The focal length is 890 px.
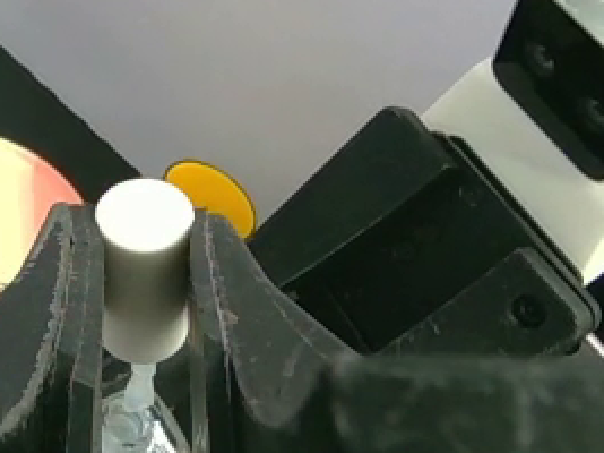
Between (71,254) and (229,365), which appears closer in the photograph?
(229,365)

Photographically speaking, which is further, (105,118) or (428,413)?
(105,118)

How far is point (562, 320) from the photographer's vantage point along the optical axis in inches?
8.14

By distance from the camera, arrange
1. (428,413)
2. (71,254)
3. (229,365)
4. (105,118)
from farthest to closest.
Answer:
(105,118) > (71,254) > (229,365) > (428,413)

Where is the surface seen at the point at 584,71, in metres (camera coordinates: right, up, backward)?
(0.064, 0.036, -0.210)

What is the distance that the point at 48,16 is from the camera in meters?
0.839

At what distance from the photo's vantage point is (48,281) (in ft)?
0.348

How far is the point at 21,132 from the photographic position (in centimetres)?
77.4

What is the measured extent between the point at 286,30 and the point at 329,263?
0.565 metres

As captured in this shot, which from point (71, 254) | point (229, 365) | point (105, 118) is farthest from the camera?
point (105, 118)

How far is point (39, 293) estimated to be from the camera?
101 mm

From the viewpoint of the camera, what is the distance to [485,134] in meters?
0.235

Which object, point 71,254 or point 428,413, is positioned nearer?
point 428,413

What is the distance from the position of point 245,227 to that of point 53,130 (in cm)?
21.1

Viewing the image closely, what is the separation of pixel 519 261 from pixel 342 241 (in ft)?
0.132

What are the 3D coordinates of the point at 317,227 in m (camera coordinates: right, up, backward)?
(0.003, 0.000, -0.223)

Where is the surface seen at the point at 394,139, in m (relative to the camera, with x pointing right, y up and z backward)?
(0.022, 0.022, -0.224)

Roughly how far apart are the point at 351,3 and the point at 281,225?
542mm

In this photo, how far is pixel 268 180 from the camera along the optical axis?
2.750 feet

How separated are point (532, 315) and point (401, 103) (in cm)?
56.1

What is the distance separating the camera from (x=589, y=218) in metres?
0.228

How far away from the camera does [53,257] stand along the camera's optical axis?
115 millimetres

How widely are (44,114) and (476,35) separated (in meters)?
0.391
